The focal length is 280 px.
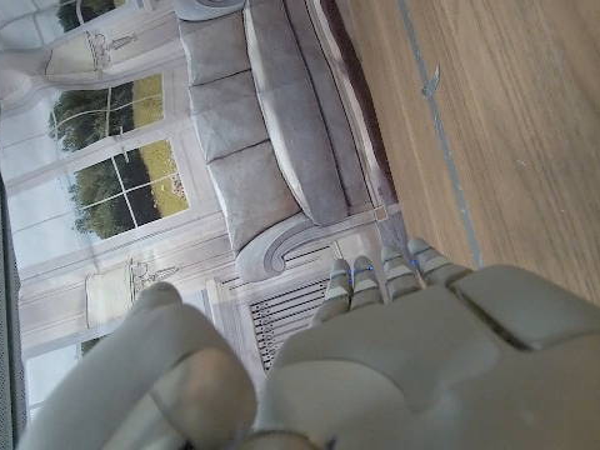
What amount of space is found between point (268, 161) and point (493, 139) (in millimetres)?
460

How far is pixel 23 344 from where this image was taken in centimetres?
63.0

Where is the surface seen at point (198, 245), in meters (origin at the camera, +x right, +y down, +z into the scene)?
(-0.216, 0.042, 0.618)

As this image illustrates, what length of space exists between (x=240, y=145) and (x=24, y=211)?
500 millimetres

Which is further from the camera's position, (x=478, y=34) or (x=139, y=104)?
(x=139, y=104)

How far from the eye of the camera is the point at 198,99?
65.5cm

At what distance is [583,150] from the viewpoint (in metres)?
0.13

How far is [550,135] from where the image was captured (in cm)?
15.2

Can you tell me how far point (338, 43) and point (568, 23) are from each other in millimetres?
590

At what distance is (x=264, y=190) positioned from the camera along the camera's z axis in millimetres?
609

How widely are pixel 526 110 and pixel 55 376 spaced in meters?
0.84

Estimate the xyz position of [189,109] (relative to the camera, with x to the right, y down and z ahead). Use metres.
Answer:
(-0.239, -0.231, 0.646)

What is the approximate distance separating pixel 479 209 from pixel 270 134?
45.8 centimetres

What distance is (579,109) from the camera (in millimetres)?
131

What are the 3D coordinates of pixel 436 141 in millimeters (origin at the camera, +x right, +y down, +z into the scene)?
(160, -88, 313)

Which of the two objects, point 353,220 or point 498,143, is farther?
point 353,220

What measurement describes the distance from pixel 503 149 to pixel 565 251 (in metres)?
0.08

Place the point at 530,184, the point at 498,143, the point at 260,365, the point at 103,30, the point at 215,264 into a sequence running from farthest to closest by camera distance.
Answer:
the point at 103,30
the point at 215,264
the point at 260,365
the point at 498,143
the point at 530,184

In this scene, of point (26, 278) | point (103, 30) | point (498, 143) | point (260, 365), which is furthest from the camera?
point (103, 30)

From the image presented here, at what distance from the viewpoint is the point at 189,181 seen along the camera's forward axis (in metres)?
0.63

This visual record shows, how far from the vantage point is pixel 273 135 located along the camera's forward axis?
607 millimetres

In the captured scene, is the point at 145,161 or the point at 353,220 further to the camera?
the point at 145,161

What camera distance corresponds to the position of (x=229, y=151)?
0.62 m
